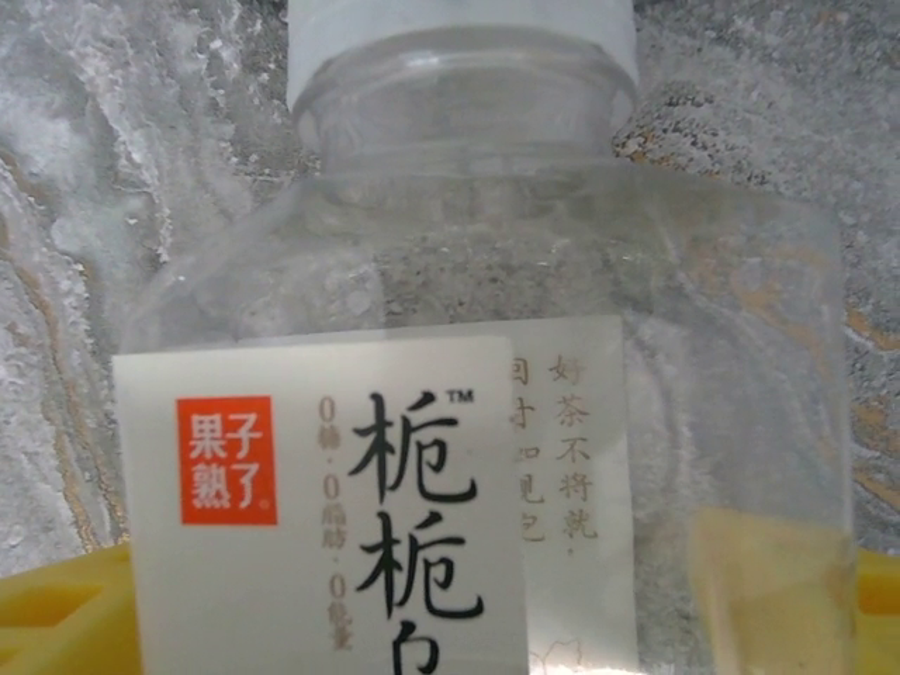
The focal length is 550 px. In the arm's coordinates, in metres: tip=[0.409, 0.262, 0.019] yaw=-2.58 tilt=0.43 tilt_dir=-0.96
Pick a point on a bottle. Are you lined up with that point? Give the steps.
Bottle: at (470, 204)
Going straight down, the gripper lands at: (458, 546)
Gap right in the image ~ 0.002 m
Gap up in the image ~ 0.056 m
Image right, in the arm's axes = (cos(yaw), sin(yaw)) = (cos(-2.58), sin(-2.58)) = (-0.846, -0.533)
Image up, in the arm's axes = (-sin(yaw), cos(yaw)) = (0.533, -0.846)
Move = gap right * image right + gap up * image up = 0.002 * (-0.846, -0.533) + 0.056 * (0.533, -0.846) = (0.028, -0.048) m
Target = tip + move = (0.409, 0.262) + (0.028, -0.048) = (0.437, 0.214) m
Distance to move = sqrt(0.028**2 + (-0.048)**2) = 0.056 m
Lined up (within 0.02 m)? 0.056 >= 0.02, so no
